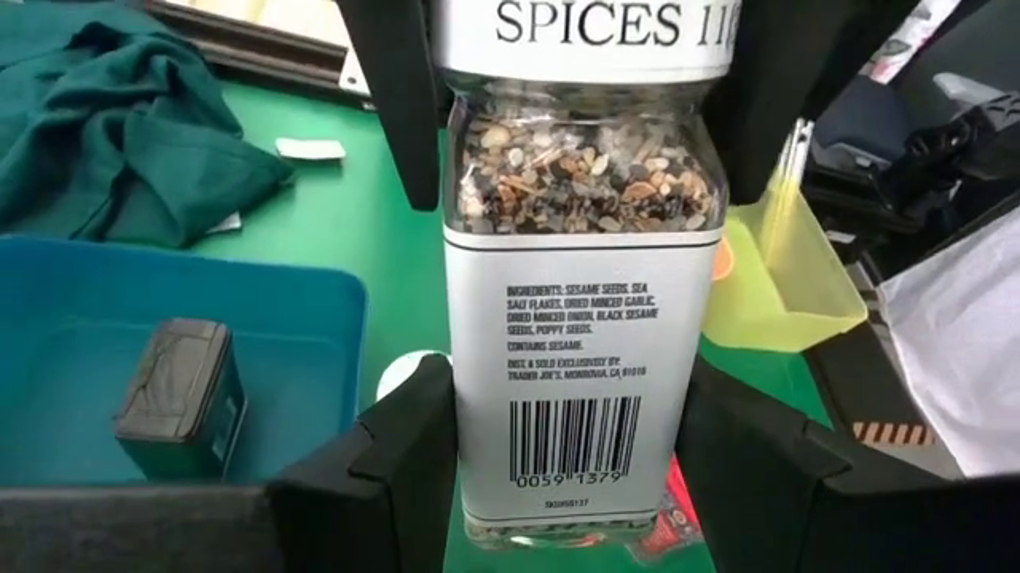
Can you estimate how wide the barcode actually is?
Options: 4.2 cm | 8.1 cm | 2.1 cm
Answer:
2.1 cm
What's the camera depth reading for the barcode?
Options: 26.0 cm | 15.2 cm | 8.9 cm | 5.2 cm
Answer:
8.9 cm
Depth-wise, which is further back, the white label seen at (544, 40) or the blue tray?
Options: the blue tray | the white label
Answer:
the blue tray
